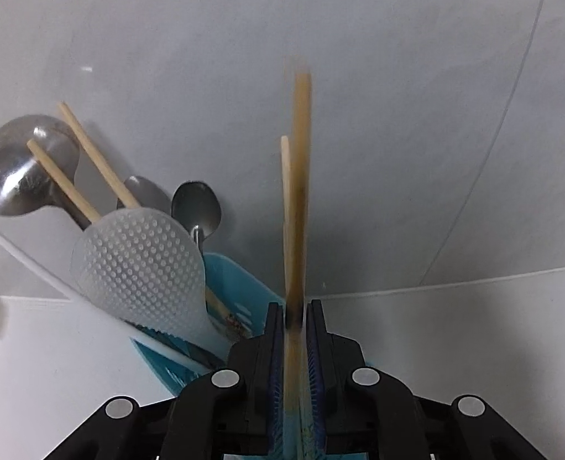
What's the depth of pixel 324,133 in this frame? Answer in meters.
Somewhere near 0.198 meters.
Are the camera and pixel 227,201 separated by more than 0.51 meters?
no
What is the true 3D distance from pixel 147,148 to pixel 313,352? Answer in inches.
Somewhere around 6.4 inches.
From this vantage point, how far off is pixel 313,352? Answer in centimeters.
Approximately 9.3 centimeters.
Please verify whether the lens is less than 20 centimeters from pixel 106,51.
yes
